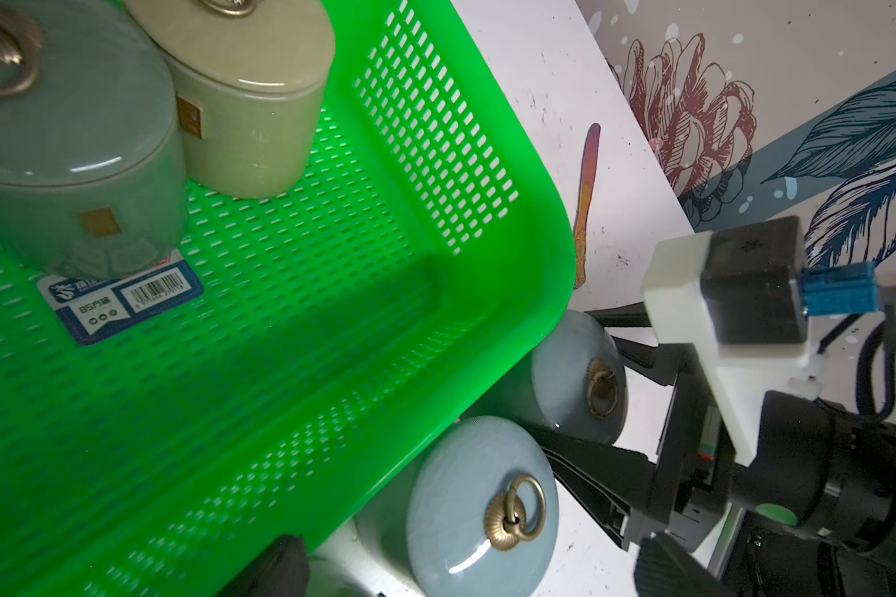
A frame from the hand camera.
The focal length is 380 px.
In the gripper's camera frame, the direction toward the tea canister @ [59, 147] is up.
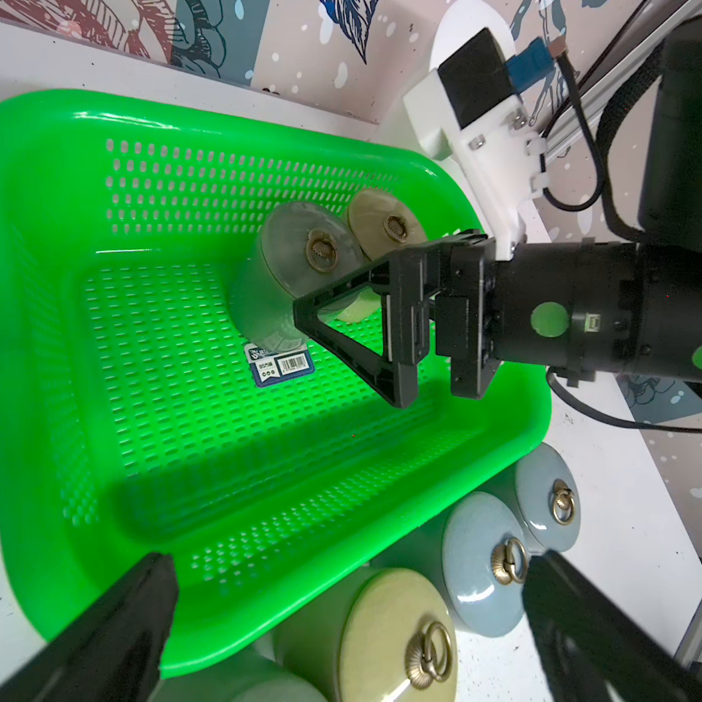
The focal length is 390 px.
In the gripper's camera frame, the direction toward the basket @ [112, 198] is up.
